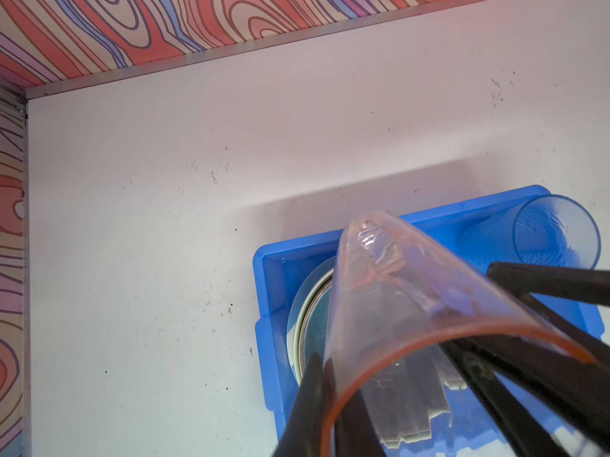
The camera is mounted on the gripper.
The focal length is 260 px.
Operator: What's the distance between the surface at <349, 402> and the surface at <179, 427>? Give it in cm.
Robot: approx. 42.6 cm
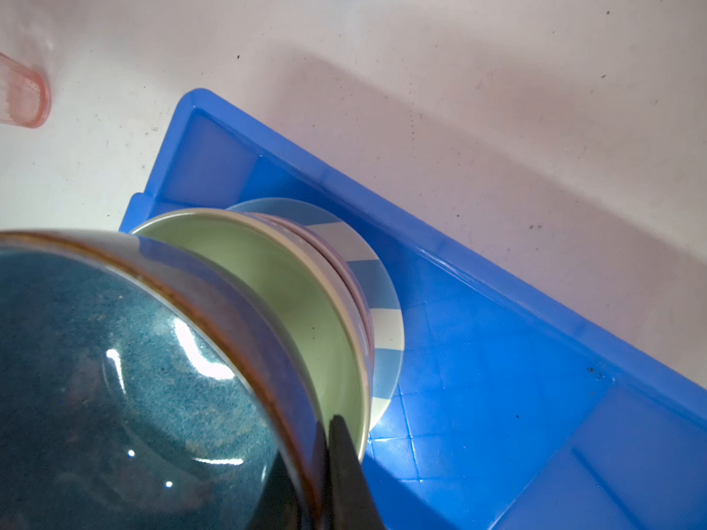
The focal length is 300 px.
Operator: What's the distance between the surface at <582, 438> and the surface at <147, 470>? Give it in cm.
Robot: approx. 28.6 cm
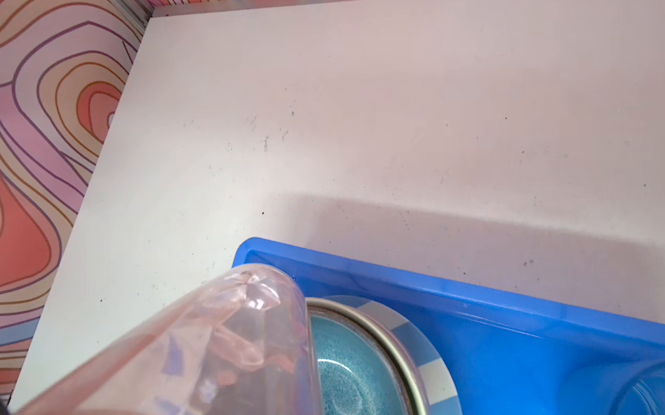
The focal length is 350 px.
Operator: What's the distance between the surface at <118, 124> and the surface at <554, 210>? Give it in cm.
Robot: approx. 62.3 cm
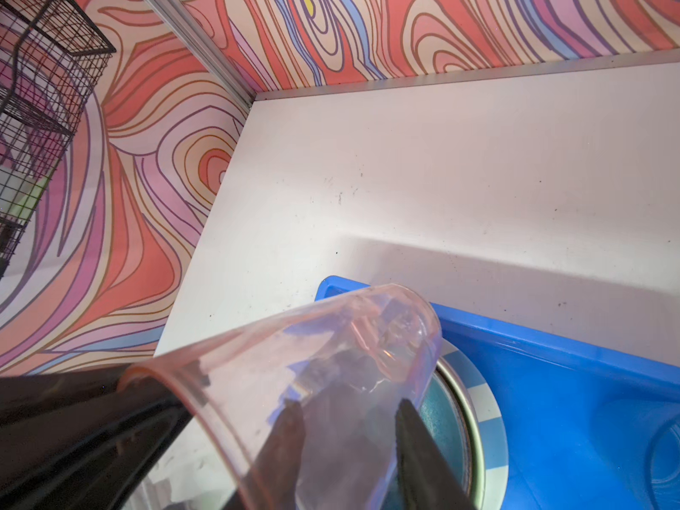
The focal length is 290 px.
Operator: What's the distance between the surface at <328, 79> and the surface at <174, 60>? Give it in cm.
Robot: approx. 30.7 cm
